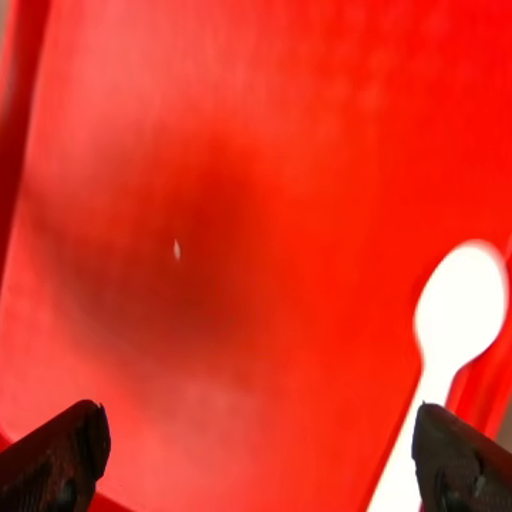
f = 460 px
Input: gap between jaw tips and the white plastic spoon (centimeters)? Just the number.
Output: 13.6
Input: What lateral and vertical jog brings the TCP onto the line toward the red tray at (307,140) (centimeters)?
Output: 2.3 to the right, then 2.9 up
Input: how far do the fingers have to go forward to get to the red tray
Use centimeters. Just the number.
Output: 15.4
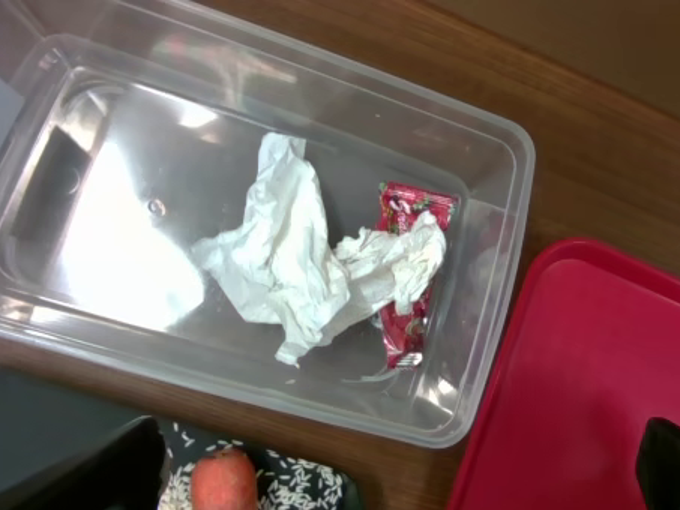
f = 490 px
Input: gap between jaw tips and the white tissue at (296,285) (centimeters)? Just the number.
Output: 22.3
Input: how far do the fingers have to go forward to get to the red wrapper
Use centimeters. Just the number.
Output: 26.2
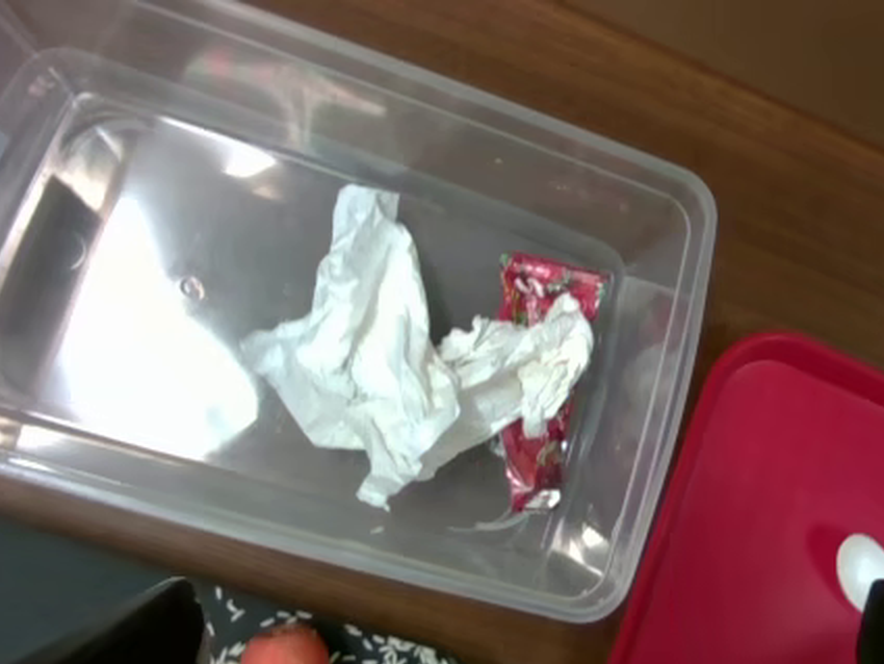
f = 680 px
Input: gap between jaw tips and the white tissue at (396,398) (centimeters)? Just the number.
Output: 21.9
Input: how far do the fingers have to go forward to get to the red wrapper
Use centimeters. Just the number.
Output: 26.2
